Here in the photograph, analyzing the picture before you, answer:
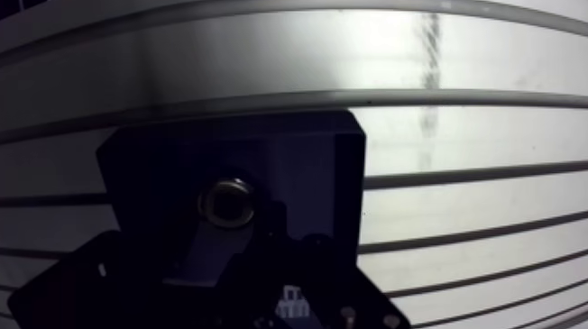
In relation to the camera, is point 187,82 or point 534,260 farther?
point 534,260

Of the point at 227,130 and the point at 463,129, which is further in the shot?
the point at 463,129

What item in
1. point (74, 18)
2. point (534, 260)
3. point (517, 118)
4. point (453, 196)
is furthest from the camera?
point (534, 260)

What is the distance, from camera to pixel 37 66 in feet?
0.49

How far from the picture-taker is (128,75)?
15.9 centimetres

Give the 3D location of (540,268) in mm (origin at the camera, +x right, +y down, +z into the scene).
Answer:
(224, 92, 244)

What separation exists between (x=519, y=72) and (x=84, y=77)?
9.53 inches

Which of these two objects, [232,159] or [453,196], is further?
[453,196]

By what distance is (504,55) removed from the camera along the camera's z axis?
15.9 centimetres

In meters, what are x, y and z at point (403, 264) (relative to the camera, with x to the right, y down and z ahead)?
(0.076, 0.069, 0.225)

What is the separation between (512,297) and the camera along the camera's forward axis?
0.843 ft

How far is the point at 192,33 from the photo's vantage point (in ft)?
0.50

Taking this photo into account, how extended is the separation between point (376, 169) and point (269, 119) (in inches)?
2.62

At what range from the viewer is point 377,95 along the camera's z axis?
0.566 feet

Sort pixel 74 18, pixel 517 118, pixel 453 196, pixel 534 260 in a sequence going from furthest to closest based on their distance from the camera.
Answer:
1. pixel 534 260
2. pixel 453 196
3. pixel 517 118
4. pixel 74 18

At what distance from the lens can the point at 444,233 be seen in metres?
0.21

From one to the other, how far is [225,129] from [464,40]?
130mm

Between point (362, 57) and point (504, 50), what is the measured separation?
84 millimetres

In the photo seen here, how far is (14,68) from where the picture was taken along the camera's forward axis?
0.15m

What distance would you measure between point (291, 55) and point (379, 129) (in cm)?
6.0

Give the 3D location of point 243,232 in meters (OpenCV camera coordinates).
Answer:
(-0.029, 0.039, 0.195)

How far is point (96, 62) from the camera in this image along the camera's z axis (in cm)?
15.4

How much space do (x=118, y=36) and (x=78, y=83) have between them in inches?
1.43
